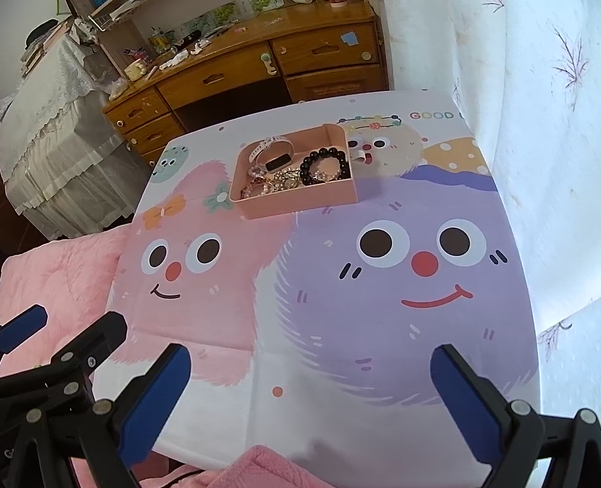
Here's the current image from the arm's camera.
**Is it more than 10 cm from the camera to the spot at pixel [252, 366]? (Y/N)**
Y

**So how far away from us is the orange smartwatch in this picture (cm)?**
The camera can't see the orange smartwatch from here.

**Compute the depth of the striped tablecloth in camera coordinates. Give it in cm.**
I can't find the striped tablecloth in this picture.

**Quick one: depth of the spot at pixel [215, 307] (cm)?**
About 37 cm from the camera.

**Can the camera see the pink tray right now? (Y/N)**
Y

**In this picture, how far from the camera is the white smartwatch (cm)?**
47 cm, roughly.

